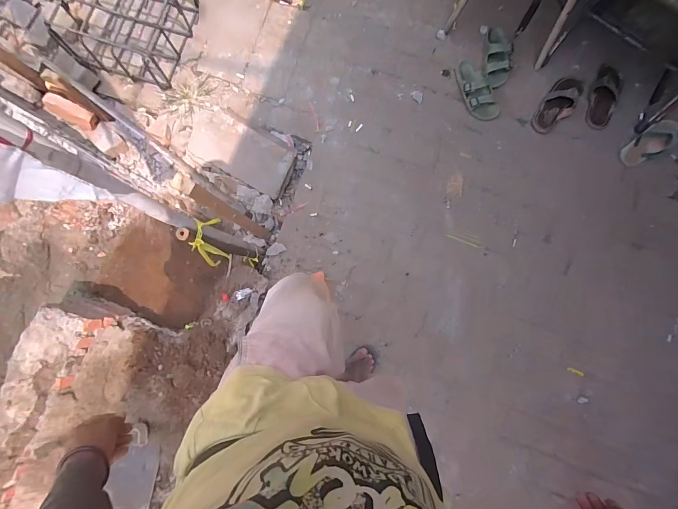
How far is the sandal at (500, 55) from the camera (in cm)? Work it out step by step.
Edges: (499, 27), (493, 89)
True size ≈ 23.5 cm
Size in the image = √((499 - 493)² + (89 - 27)²) = 62 px
Focal length ≈ 340 px
Distance from the camera = focal length × true size / size in the image = 340 × 23.5 / 62 = 128.9 cm
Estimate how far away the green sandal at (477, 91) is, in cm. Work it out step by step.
Edges: (464, 60), (487, 121)
True size ≈ 24.7 cm
Size in the image = √((487 - 464)² + (121 - 60)²) = 65 px
Distance from the camera = focal length × true size / size in the image = 340 × 24.7 / 65 = 129.2 cm
